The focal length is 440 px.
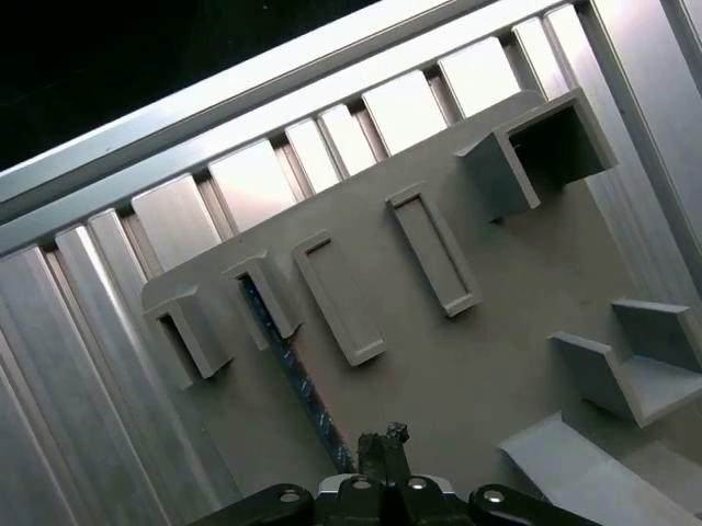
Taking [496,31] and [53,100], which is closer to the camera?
[496,31]

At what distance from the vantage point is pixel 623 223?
0.21 m

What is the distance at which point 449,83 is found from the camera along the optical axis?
20.5cm

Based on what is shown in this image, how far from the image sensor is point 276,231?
19.8 centimetres

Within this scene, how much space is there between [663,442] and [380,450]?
0.499 ft

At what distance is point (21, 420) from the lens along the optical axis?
0.664ft

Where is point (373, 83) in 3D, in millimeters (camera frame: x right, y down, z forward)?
(11, -87, 204)

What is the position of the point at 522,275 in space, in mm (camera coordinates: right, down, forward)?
(80, 3, 200)

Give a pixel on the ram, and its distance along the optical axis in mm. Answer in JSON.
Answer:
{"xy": [289, 362], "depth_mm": 178}

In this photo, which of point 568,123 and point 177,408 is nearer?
point 568,123

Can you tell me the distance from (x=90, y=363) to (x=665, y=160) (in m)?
0.29

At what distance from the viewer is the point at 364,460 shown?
0.464 feet

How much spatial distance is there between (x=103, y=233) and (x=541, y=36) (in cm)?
22.8

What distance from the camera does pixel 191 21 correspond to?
3.251ft

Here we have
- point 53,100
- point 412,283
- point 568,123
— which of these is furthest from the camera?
point 53,100

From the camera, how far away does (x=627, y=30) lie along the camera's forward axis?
0.21m

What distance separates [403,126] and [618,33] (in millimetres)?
114

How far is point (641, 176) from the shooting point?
208 millimetres
